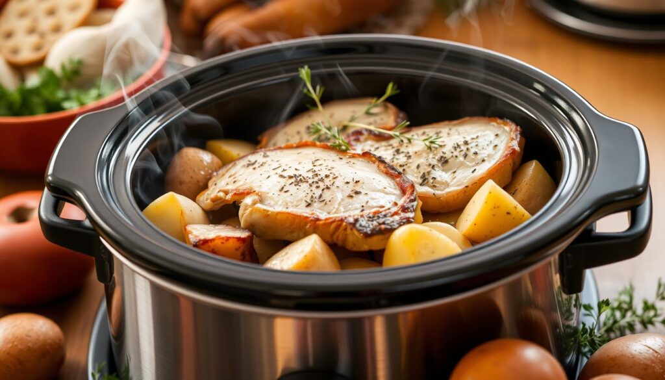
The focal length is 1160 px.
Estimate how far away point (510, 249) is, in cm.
59.5
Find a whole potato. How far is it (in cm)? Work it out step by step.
Pixel: (191, 171)
Opposite edges: (167, 191), (212, 154)
Size in the image = sqrt((212 - 167)**2 + (191 - 154)**2) = 58 px
True size ~ 3.8 cm
Depth = focal length * true size / size in the image = 1160 * 3.8 / 58 = 76.0 cm
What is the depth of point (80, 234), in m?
0.673
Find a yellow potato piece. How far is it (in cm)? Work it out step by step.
Pixel: (305, 256)
Opposite edges: (263, 264), (334, 254)
Size in the image = sqrt((334 - 263)**2 + (264 - 254)**2) = 72 px
True size ~ 3.9 cm
Depth = focal length * true size / size in the image = 1160 * 3.9 / 72 = 62.8 cm
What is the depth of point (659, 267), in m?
0.867
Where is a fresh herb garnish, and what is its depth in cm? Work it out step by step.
Pixel: (335, 130)
Opposite edges: (304, 93), (440, 144)
Size in the image = sqrt((440 - 304)**2 + (144 - 93)**2) = 145 px
True size ~ 9.8 cm
Depth = focal length * true size / size in the image = 1160 * 9.8 / 145 = 78.4 cm
